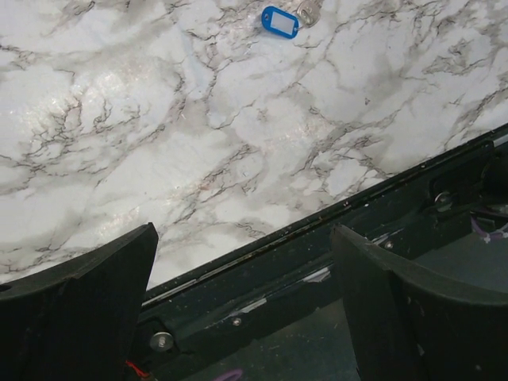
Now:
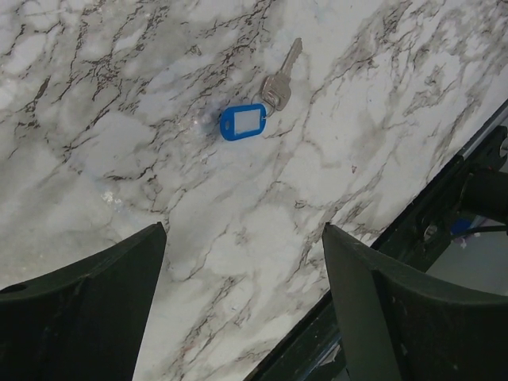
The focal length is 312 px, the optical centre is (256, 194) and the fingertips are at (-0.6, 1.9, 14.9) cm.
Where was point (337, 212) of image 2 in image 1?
[346, 134]
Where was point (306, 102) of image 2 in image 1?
[332, 30]
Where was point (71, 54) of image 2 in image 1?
out of view
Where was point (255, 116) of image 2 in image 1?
[290, 24]
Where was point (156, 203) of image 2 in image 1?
[211, 62]
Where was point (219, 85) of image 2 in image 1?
out of view
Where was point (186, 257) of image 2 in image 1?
[221, 111]
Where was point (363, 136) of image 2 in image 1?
[379, 75]
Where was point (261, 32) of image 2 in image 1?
out of view
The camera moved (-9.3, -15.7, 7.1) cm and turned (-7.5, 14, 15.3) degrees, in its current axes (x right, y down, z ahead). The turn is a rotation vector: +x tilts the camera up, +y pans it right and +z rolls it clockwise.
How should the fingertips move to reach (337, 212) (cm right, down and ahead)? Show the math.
Same point in image 1: (346, 134)
Lens distortion: small
Corrected for the turn = (346, 134) rotated by (7.5, -14, -15.3) degrees = (246, 81)
Parallax in y = 81 - 212 = -131 px
Pixels from centre = 81 - 194 = -113 px
Depth = (focal length * move down - pixels from centre * move ahead) / parallax = (312 * (-15.7) - (-113) * 7.1) / (-131) = (-4898.4 - (-802.3)) / (-131) = -4096.1 / (-131) = 31.3 cm
Right of the camera = (x - centre x) * depth / focal length = (337 - 256) * 31.3 / 312 = 8.1 cm
Down from the camera = (y - centre y) * depth / focal length = (212 - 194) * 31.3 / 312 = 1.8 cm
Offset = (right, down, depth) - fingertips = (8.1, 1.8, 31.3) - (-0.6, 1.9, 14.9) = (8.7, -0.1, 16.4) cm
Would closing now pinch that exact spot? no
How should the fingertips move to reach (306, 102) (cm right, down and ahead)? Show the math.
Same point in image 1: (332, 30)
Lens distortion: small
Corrected for the turn = (332, 30) rotated by (7.5, -14, -15.3) degrees = (204, -29)
Parallax in y = -29 - 102 = -131 px
Pixels from centre = -29 - 194 = -223 px
Depth = (focal length * move down - pixels from centre * move ahead) / parallax = (312 * (-15.7) - (-223) * 7.1) / (-131) = (-4898.4 - (-1583.3)) / (-131) = -3315.1 / (-131) = 25.3 cm
Right of the camera = (x - centre x) * depth / focal length = (306 - 256) * 25.3 / 312 = 4.1 cm
Down from the camera = (y - centre y) * depth / focal length = (102 - 194) * 25.3 / 312 = -7.5 cm
Offset = (right, down, depth) - fingertips = (4.1, -7.5, 25.3) - (-0.6, 1.9, 14.9) = (4.7, -9.4, 10.4) cm
Would closing now pinch that exact spot? no
